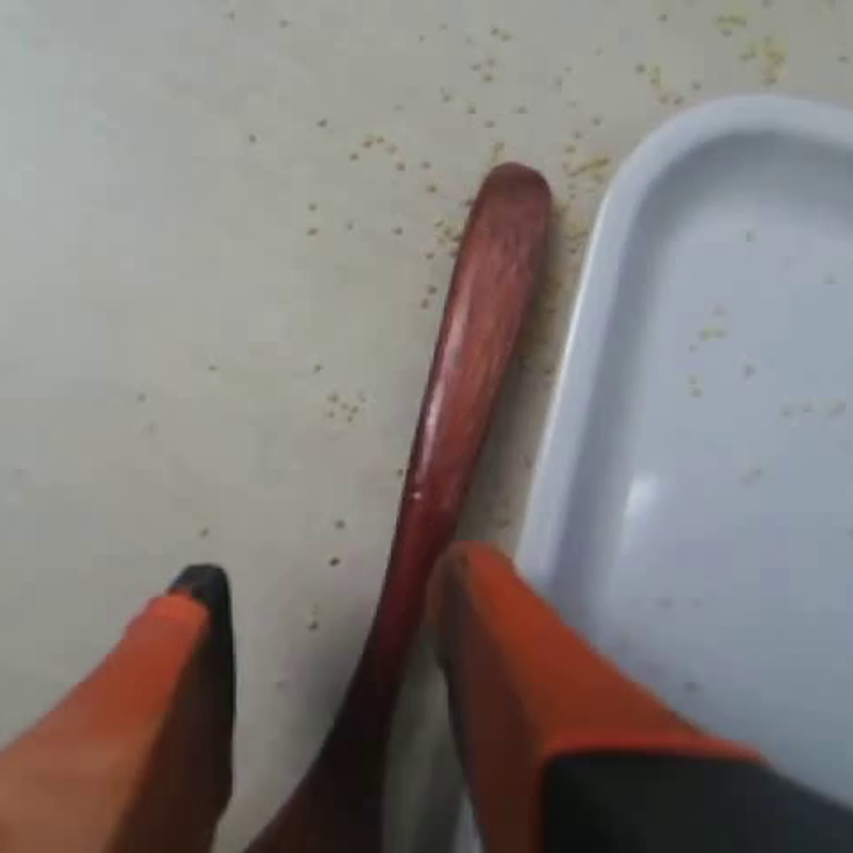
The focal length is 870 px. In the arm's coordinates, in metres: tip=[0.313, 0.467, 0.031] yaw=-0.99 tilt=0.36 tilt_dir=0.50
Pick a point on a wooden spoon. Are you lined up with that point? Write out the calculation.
Wooden spoon: at (331, 813)
Spot straight below the gripper: (329, 576)
Error right in the image ≈ 0.001 m
Error up in the image ≈ -0.038 m
Image right, in the arm's axes = (cos(yaw), sin(yaw)) = (cos(-0.99), sin(-0.99)) = (0.549, -0.836)
Image up, in the arm's axes = (-sin(yaw), cos(yaw)) = (0.836, 0.549)
Move = error right * image right + error up * image up = 0.001 * (0.549, -0.836) + (-0.038) * (0.836, 0.549) = (-0.031, -0.022) m
Target = tip + move = (0.313, 0.467) + (-0.031, -0.022) = (0.282, 0.445) m
Length of the move = sqrt((-0.031)^2 + (-0.022)^2) = 0.038 m
Lined up (within 0.02 m)? 0.038 >= 0.02, so no
